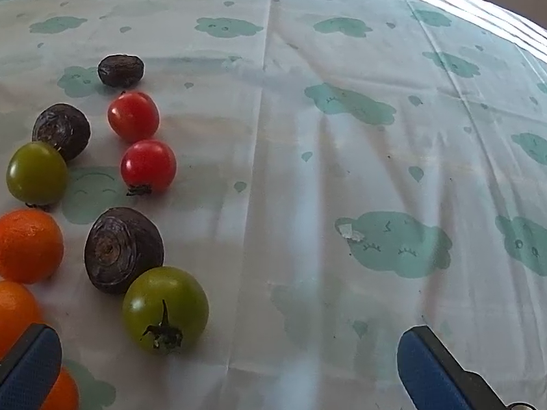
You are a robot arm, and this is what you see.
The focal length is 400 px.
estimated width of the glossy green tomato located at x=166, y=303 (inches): 1.4
